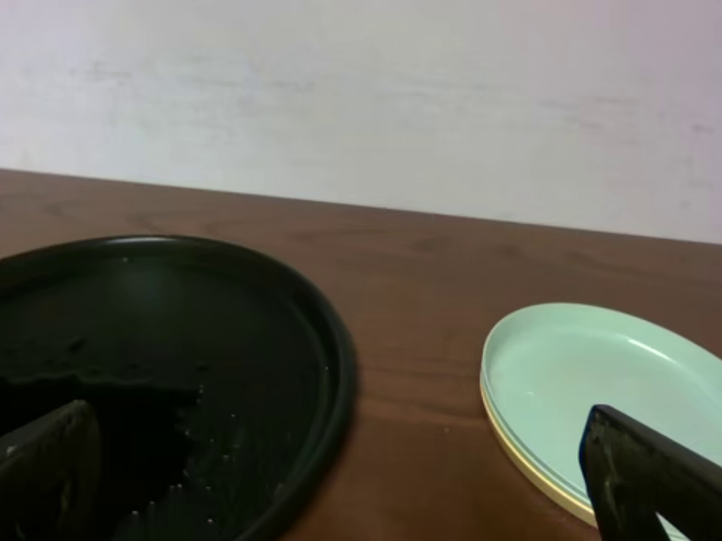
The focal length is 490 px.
The estimated depth of the point at <486, 86> from the camera is 54 centimeters.
Of the point at <600, 102> and the point at <84, 420>, the lower depth value goes to the point at <84, 420>.
The estimated distance from the point at <209, 368> to the point at <155, 281> is 14 centimeters.
The camera is separated from the point at <479, 274> by 49 centimeters.
Relative to the camera, the point at <662, 316> sits at a depth of 45 centimeters.
The actual distance between the point at <479, 274> and the point at <600, 102> is close to 23 centimeters.
As the crow flies, the point at <84, 420> to the point at <486, 86> is 54 centimeters.
From where the picture was taken, the point at <155, 281> is about 44 centimeters away.
